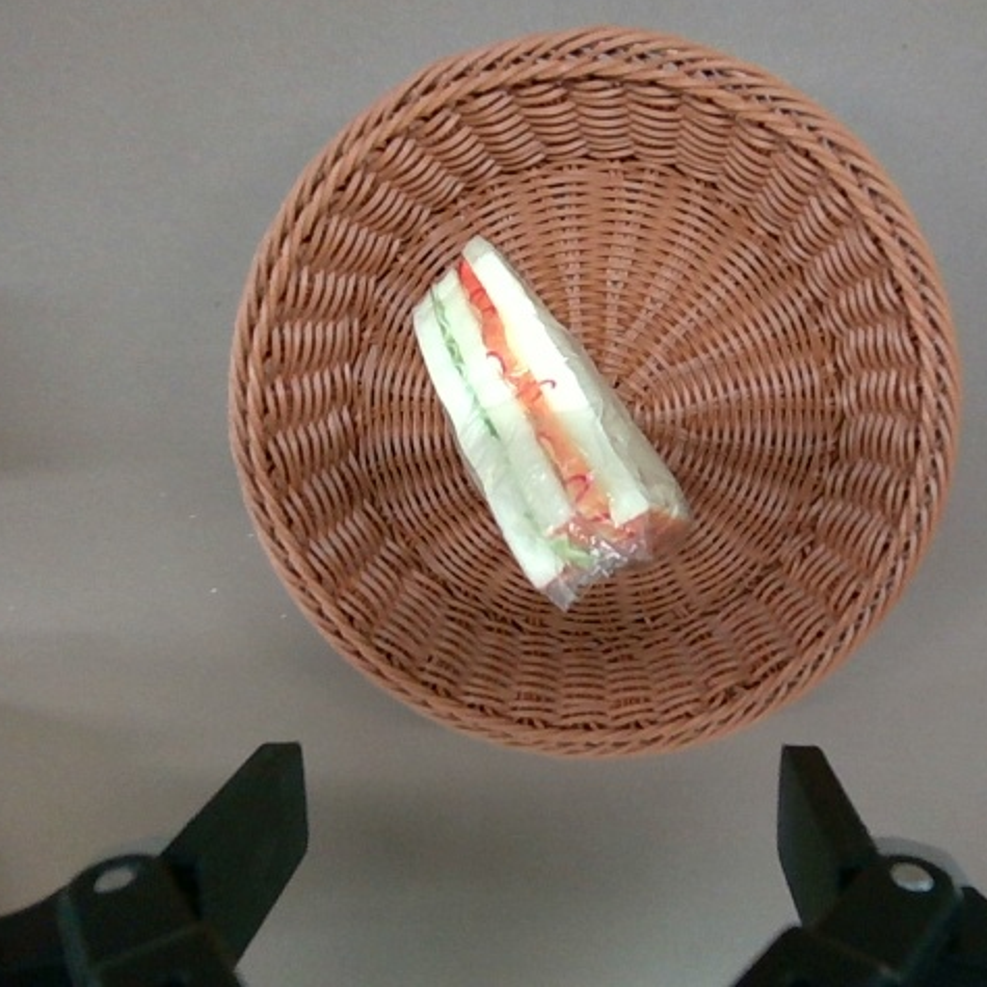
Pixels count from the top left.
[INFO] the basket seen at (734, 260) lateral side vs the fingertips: right
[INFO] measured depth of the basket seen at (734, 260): 343 mm
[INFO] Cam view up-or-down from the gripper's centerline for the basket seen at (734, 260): up
